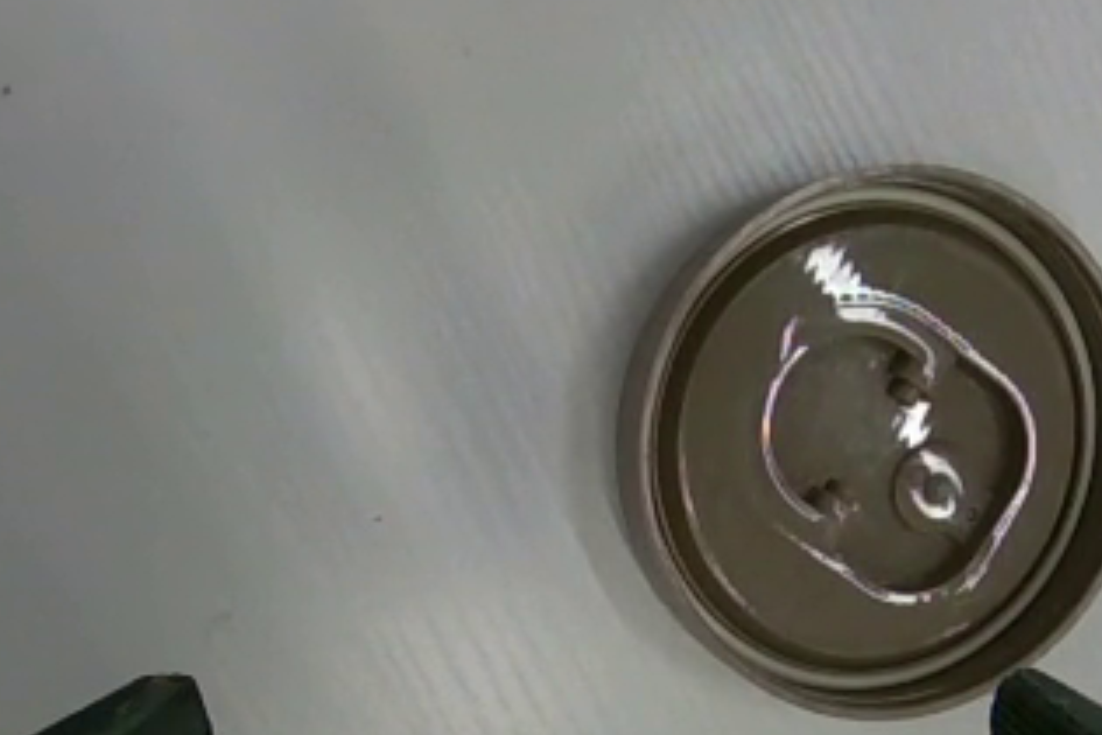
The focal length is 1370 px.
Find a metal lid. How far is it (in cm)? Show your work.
Location: (883, 411)
Edges: (738, 235), (1037, 649)
Span in the image = √((1037 − 738)² + (649 − 235)²) = 511 px
Actual span ≈ 11.5 cm
Depth = focal length × actual span ÷ span in the image = 1370 × 11.5 ÷ 511 = 30.8 cm
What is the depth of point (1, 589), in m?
0.259
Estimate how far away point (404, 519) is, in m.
0.276
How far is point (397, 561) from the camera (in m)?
0.278
